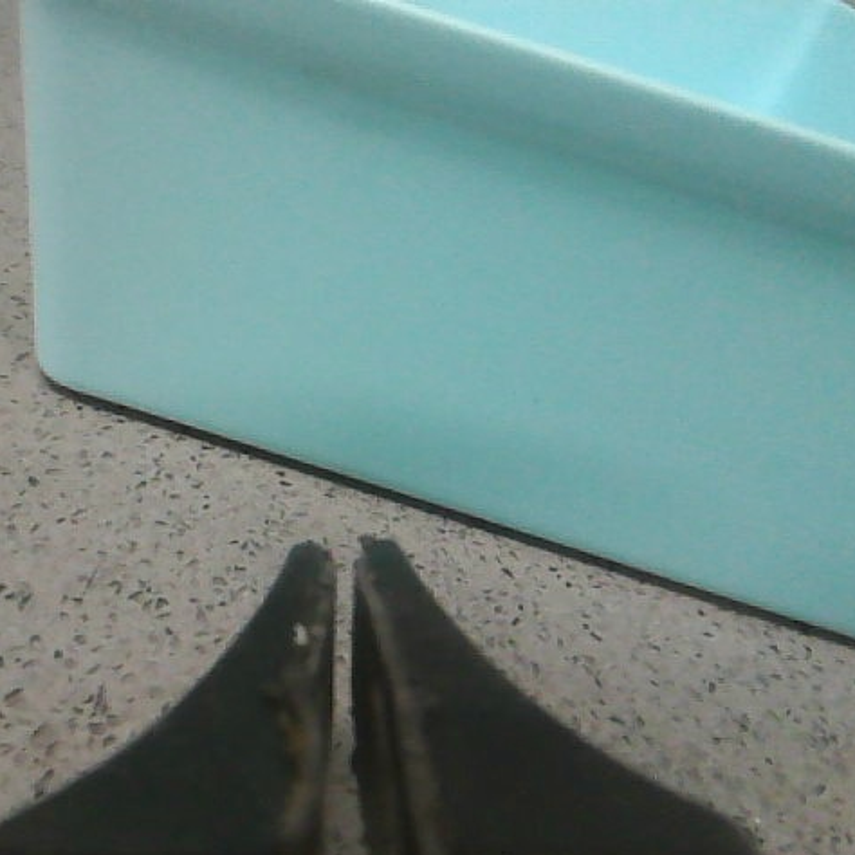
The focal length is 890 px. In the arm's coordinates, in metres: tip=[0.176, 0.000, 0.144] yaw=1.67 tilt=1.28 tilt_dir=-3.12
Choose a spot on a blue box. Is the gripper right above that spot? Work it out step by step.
Blue box: pixel (489, 325)
Spot straight below the gripper: (253, 813)
Gap right in the image ≈ 0.025 m
Gap up in the image ≈ 0.069 m
Image right, in the arm's axes = (cos(yaw), sin(yaw)) = (cos(1.67), sin(1.67)) = (-0.099, 0.995)
Image up, in the arm's axes = (-sin(yaw), cos(yaw)) = (-0.995, -0.099)
Move = gap right × image right + gap up × image up = 0.025 × (-0.099, 0.995) + 0.069 × (-0.995, -0.099) = (-0.071, 0.018) m
Goal = tip + move = (0.176, 0.000) + (-0.071, 0.018) = (0.105, 0.018) m
Length of the move = √((-0.071)² + 0.018²) = 0.073 m
Lined up (within 0.02 m)? 0.073 ≥ 0.02, so no
